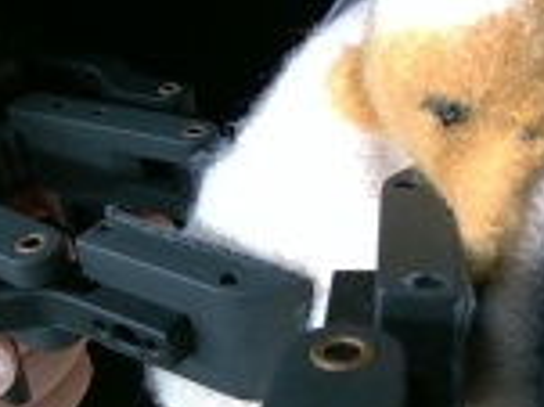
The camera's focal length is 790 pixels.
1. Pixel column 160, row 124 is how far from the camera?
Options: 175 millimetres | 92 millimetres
175 millimetres
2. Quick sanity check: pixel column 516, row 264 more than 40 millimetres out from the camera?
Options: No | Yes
Yes
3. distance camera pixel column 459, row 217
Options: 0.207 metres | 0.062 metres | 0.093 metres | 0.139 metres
0.093 metres
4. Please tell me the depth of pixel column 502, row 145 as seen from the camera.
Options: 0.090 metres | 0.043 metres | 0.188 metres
0.090 metres
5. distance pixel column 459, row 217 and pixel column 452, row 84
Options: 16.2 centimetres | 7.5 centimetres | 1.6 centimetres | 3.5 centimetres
1.6 centimetres
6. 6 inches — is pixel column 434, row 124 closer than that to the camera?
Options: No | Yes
Yes
